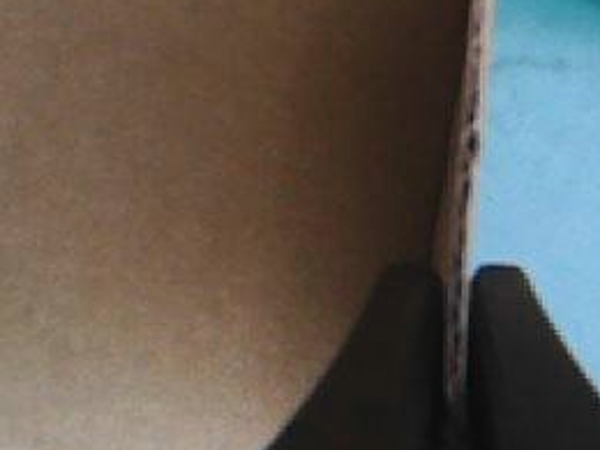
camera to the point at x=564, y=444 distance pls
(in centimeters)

approx. 8.5 cm

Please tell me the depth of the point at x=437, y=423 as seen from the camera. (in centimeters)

approx. 10.1 cm

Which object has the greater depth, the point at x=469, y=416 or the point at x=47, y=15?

the point at x=47, y=15

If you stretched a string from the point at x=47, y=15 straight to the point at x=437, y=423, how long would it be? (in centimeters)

approx. 11.2 cm

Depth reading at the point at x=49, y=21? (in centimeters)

approx. 18.7 cm

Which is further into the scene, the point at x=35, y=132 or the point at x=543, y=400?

the point at x=35, y=132

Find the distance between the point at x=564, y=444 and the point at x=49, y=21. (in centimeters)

approx. 12.7 cm

